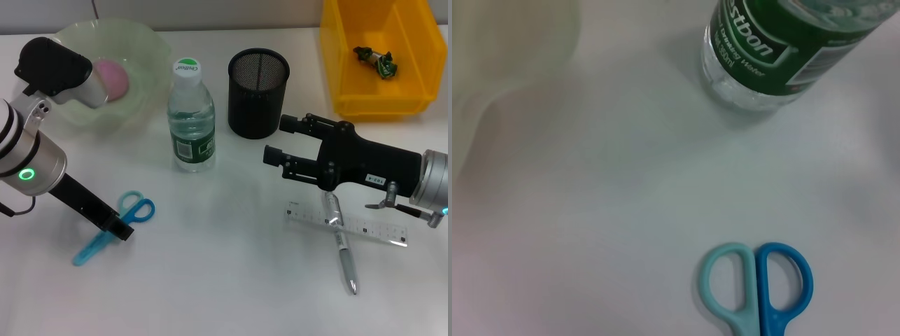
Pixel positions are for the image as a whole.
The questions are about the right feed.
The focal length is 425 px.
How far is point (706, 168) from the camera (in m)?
0.215
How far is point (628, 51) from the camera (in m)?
0.224
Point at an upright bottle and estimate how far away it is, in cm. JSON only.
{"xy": [781, 49], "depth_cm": 17.1}
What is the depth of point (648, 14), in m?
0.231
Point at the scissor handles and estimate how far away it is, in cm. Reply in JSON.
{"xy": [753, 287], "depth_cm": 20.1}
